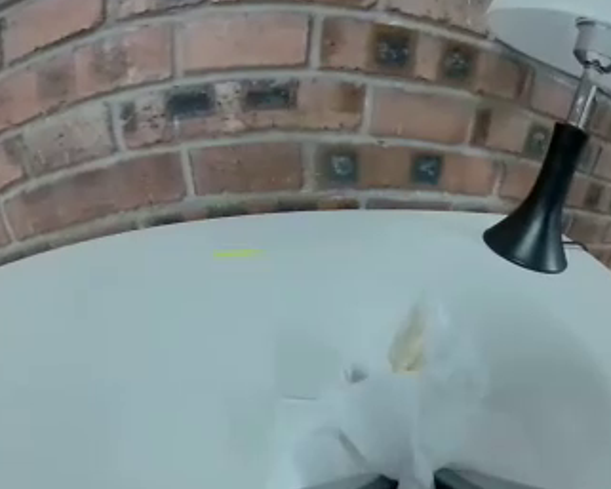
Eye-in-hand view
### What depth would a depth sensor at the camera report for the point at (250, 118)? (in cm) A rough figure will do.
approximately 29 cm

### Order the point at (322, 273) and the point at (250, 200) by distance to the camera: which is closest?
the point at (322, 273)

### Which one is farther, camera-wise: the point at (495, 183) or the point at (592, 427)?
the point at (495, 183)

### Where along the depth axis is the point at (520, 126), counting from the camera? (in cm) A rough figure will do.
approximately 30 cm

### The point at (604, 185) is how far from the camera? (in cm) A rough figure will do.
approximately 32 cm

